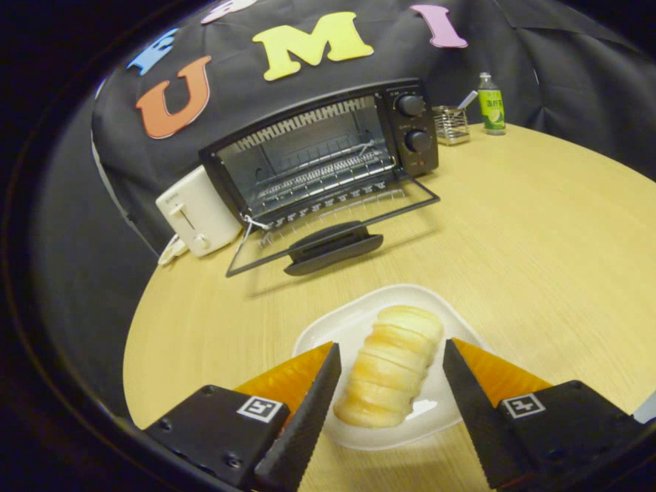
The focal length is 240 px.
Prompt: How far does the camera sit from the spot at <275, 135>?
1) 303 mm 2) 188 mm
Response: 1) 303 mm

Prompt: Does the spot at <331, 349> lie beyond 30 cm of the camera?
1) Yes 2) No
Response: 2) No

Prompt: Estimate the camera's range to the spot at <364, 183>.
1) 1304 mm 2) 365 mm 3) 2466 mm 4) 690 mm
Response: 2) 365 mm

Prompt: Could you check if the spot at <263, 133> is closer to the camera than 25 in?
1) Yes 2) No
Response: 1) Yes

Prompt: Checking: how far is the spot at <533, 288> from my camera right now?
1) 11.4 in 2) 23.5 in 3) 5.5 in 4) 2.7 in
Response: 3) 5.5 in

